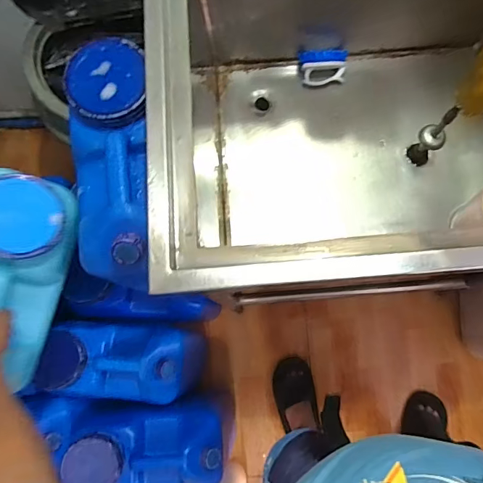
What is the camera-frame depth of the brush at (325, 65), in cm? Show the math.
Edge pixels: (298, 68), (346, 68)
Physical size across the line of sight ≈ 10.9 cm
Size in pixels = 346 − 298 = 48 px
Focal length ≈ 420 px
Distance from the camera = focal length × physical size / size in pixels = 420 × 10.9 / 48 = 95.4 cm
